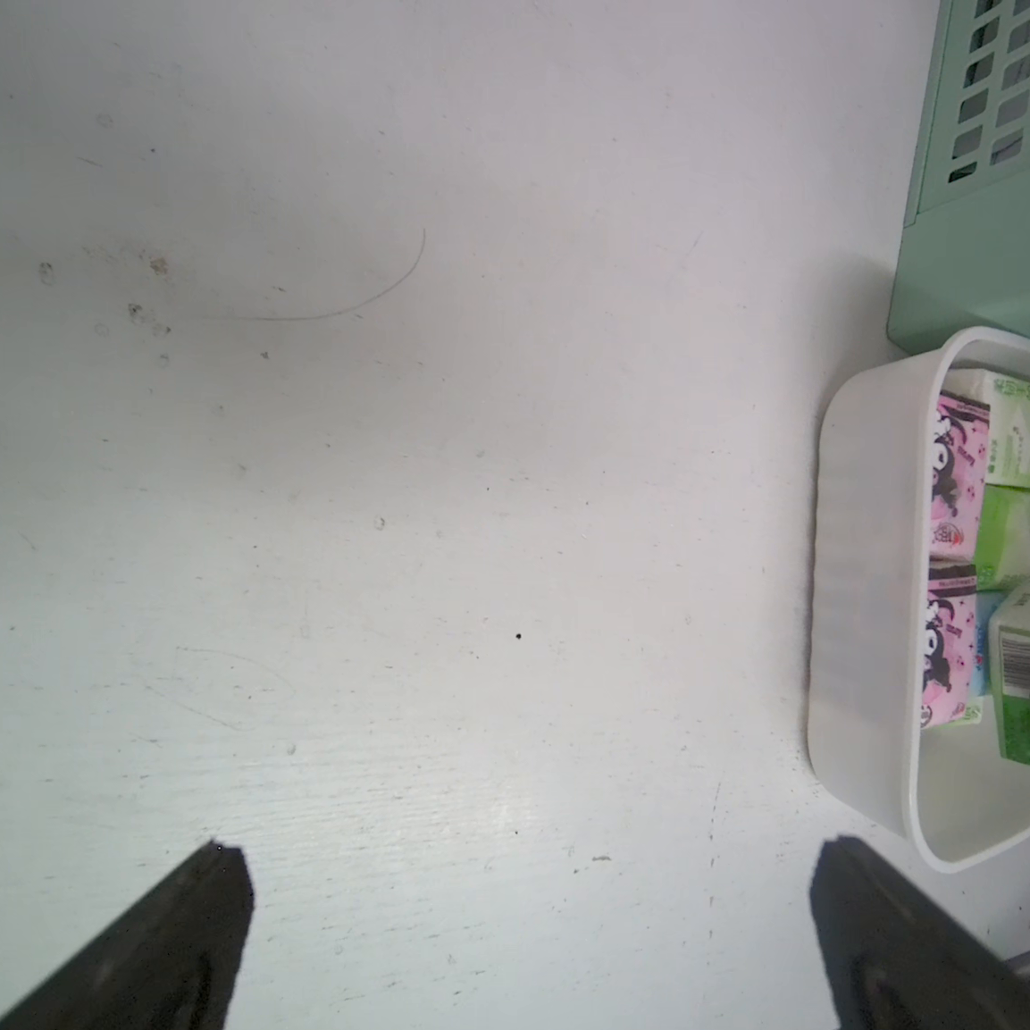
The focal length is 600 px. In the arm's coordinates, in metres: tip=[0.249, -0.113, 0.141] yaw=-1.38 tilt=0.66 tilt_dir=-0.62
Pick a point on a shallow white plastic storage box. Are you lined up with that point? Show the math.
Shallow white plastic storage box: pixel (935, 783)
Where the gripper would land, going straight down: (347, 671)
Gap right in the image ≈ 0.330 m
Gap up in the image ≈ -0.099 m
Image right, in the arm's axes = (cos(yaw), sin(yaw)) = (cos(-1.38), sin(-1.38)) = (0.190, -0.982)
Image up, in the arm's axes = (-sin(yaw), cos(yaw)) = (0.982, 0.190)
Move = gap right × image right + gap up × image up = 0.330 × (0.190, -0.982) + (-0.099) × (0.982, 0.190) = (-0.035, -0.343) m
New position = tip + move = (0.249, -0.113) + (-0.035, -0.343) = (0.214, -0.456) m
Length of the move = √((-0.035)² + (-0.343)²) = 0.345 m
Lined up (within 0.02 m)? 0.345 ≥ 0.02, so no
